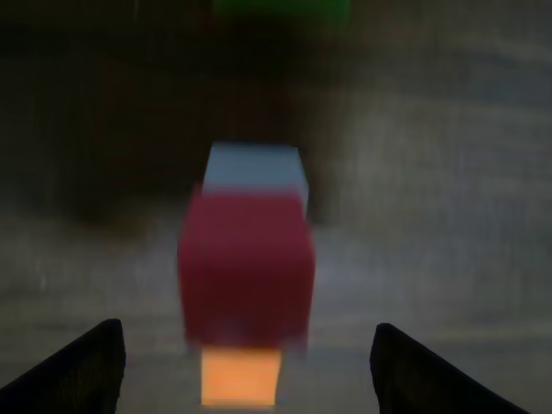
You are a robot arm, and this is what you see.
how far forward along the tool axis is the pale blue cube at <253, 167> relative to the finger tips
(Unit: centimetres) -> 2.0 centimetres
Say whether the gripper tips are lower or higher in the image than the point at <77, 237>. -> lower
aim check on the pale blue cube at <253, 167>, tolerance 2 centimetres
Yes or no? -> no
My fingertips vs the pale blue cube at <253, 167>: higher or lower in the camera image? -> lower
